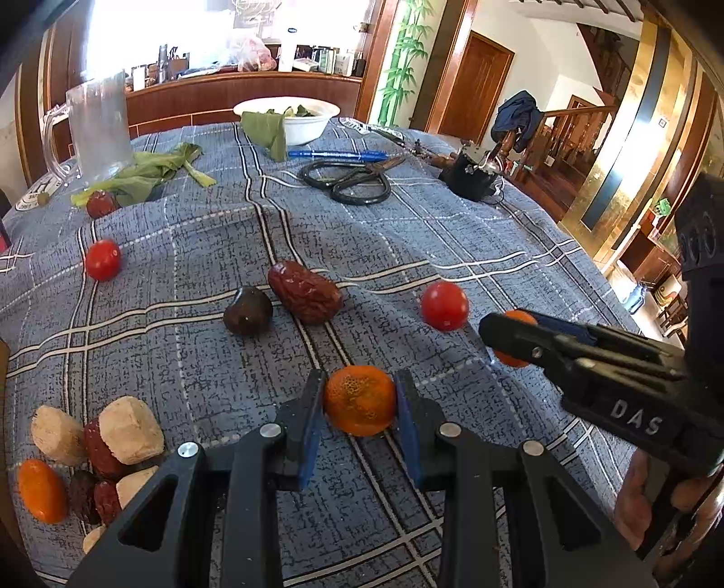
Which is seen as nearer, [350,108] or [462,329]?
[462,329]

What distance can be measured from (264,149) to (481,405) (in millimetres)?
358

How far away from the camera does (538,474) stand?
0.173 feet

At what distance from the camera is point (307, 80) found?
0.58m

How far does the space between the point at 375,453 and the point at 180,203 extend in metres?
0.20

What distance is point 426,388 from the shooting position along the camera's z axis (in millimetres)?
139

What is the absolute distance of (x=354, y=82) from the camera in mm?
619

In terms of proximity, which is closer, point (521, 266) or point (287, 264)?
point (287, 264)

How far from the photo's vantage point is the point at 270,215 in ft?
0.58

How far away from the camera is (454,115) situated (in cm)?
344.7

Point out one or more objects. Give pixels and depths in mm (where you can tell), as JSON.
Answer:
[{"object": "blue pen", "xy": [337, 155], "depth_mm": 299}, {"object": "glass mug", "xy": [97, 129]}, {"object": "black motor", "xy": [473, 174], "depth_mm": 281}, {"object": "big red date", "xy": [304, 291], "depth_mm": 138}, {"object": "small orange", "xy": [360, 400], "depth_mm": 101}, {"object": "checked tablecloth", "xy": [453, 240], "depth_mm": 242}]

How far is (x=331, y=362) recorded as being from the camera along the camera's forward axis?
137mm

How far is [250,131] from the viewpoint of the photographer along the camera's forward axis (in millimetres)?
264

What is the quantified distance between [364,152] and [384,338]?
0.27m

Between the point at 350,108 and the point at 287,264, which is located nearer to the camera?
the point at 287,264

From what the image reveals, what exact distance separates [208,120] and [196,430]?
32.35 inches

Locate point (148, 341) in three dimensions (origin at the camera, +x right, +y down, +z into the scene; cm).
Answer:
(-11.4, 2.0, 11.7)

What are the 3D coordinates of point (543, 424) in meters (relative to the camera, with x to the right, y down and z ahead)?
(0.104, 0.068, 0.122)
